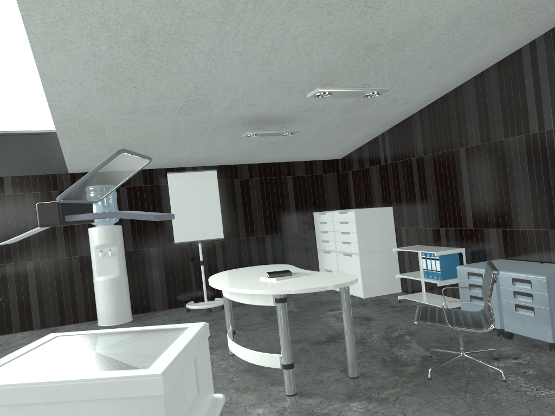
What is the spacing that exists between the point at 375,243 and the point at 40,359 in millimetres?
5400

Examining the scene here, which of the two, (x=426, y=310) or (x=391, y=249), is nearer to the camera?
(x=426, y=310)

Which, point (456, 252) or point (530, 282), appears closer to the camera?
point (530, 282)

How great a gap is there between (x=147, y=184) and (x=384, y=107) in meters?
3.34

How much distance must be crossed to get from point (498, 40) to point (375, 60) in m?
1.07

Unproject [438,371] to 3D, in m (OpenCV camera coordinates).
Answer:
(1.18, 1.20, 3.51)

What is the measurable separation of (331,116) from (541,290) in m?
2.88

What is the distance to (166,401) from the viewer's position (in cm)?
116

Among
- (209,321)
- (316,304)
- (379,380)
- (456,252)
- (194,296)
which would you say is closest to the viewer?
(379,380)

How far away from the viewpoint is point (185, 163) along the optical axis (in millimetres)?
6671

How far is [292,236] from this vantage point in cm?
740

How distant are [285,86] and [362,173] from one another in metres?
2.94

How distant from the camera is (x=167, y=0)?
2953 millimetres

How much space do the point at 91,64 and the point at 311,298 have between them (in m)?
4.29

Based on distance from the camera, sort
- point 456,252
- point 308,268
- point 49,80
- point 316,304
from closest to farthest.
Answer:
point 49,80 < point 456,252 < point 316,304 < point 308,268

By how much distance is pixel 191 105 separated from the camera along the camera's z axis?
464 centimetres

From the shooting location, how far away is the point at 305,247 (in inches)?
294

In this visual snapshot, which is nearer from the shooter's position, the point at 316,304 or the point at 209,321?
the point at 209,321

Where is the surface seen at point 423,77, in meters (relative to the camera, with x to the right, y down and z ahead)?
(1.45, -1.30, 4.76)

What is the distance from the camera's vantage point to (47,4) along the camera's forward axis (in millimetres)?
2822

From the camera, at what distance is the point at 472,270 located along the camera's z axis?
441 cm

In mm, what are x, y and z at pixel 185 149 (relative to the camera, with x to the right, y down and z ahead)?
(-1160, -731, 6034)

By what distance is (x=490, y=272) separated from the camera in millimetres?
3352
